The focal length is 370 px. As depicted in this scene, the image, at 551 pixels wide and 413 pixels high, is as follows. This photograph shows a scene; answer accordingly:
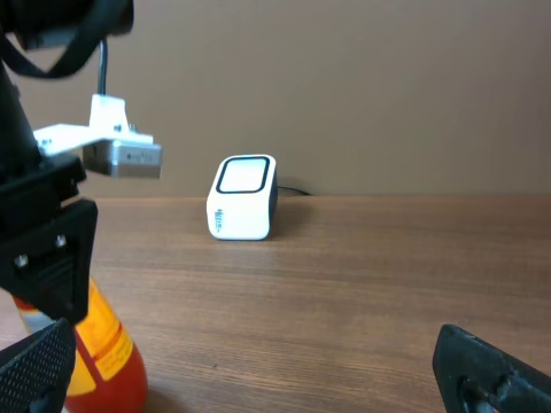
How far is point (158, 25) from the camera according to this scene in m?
0.57

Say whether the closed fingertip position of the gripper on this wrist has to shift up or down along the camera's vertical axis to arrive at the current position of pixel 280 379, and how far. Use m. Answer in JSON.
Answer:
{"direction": "down", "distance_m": 0.107}

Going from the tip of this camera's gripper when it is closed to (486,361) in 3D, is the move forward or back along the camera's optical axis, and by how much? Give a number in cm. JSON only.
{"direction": "back", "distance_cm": 1.8}

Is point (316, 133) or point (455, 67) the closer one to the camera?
point (455, 67)

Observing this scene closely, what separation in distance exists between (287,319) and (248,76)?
0.38 metres

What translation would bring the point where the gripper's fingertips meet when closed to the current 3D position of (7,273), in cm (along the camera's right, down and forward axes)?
(-12.6, -0.1, 8.0)

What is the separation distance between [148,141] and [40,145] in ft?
0.21

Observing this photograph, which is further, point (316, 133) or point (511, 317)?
point (316, 133)

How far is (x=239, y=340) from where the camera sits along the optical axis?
34.9 cm

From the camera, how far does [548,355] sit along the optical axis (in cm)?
30.8

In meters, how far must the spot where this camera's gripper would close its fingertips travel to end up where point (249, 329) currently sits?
0.28

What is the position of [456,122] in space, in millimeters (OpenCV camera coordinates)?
(259, -121, 548)

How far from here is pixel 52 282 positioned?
19.8cm

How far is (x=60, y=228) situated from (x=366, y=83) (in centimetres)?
47.6

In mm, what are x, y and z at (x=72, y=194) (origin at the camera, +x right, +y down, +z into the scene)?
(-108, -6, 192)

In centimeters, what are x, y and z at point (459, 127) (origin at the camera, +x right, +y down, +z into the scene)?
(26.5, -11.4, 55.1)

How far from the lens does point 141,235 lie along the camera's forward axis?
1.848 ft

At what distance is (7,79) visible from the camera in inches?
6.64

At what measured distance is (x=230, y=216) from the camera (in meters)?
0.51

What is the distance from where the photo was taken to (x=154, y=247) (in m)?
0.53

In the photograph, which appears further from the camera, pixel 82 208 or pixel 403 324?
pixel 403 324

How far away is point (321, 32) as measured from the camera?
1.736 feet

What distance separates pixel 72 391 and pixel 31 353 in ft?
0.64

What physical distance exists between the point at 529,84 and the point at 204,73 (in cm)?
46.0

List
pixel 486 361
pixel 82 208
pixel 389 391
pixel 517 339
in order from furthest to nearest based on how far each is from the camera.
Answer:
pixel 517 339 → pixel 389 391 → pixel 82 208 → pixel 486 361

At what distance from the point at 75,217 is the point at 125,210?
49.8 centimetres

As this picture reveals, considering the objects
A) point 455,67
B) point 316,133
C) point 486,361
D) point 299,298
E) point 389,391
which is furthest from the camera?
point 316,133
